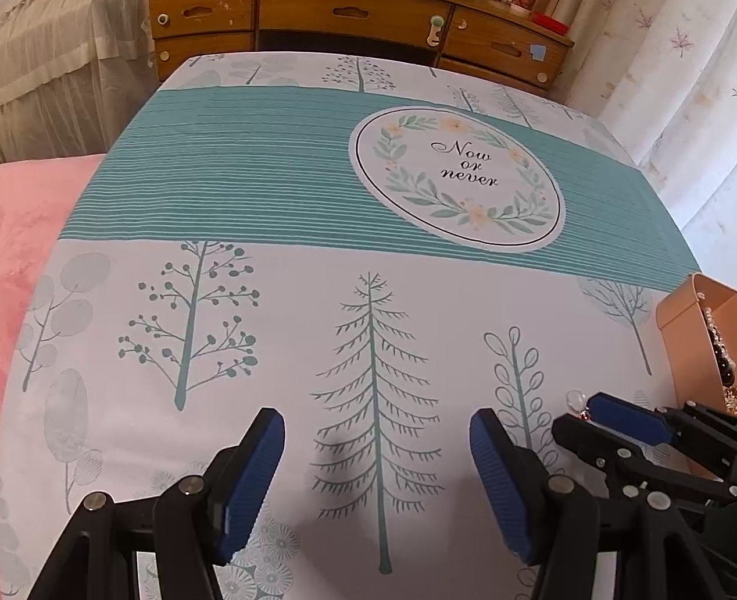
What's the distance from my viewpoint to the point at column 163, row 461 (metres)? Somewhere near 0.14 m.
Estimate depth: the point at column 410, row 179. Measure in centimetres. 27 cm from the camera.
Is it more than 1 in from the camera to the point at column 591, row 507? Yes
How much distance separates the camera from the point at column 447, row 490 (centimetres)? It's about 15 cm away.
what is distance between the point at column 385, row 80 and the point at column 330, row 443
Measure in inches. My estimate is 16 in.
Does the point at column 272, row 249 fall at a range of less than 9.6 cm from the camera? No
